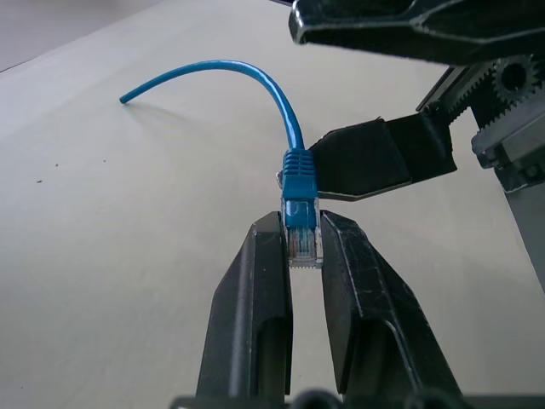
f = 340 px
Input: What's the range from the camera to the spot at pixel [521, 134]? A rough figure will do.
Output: roughly 0.10 m
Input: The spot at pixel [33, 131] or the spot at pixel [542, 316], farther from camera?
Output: the spot at pixel [33, 131]
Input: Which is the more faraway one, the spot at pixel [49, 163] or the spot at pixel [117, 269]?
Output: the spot at pixel [49, 163]
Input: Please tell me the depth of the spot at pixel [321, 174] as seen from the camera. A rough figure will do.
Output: roughly 0.12 m
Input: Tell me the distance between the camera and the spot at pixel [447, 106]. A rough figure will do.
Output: roughly 0.13 m
